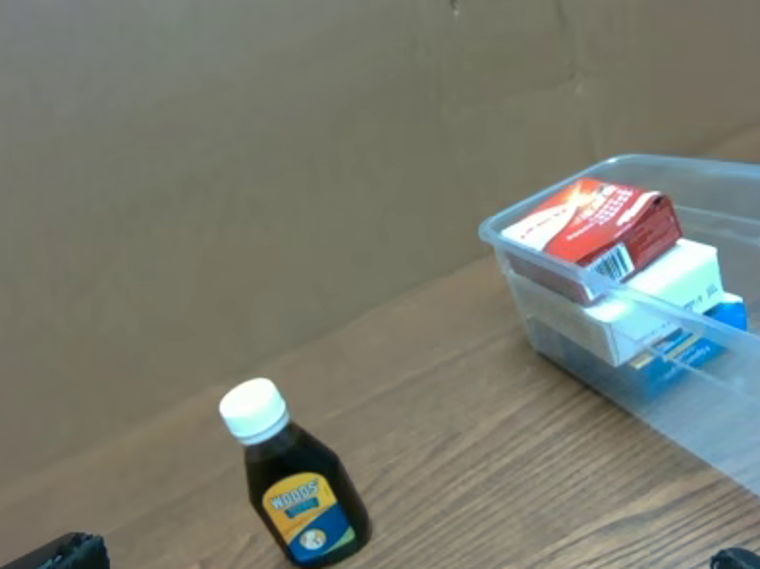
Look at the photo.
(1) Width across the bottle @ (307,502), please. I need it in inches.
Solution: Something like 1.9 in.
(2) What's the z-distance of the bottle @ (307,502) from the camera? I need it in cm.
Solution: Roughly 32.6 cm.
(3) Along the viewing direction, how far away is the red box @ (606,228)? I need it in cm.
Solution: Roughly 34.6 cm.
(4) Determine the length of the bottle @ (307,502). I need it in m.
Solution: Maybe 0.113 m.
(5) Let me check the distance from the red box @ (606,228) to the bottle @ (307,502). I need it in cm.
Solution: My estimate is 21.9 cm.
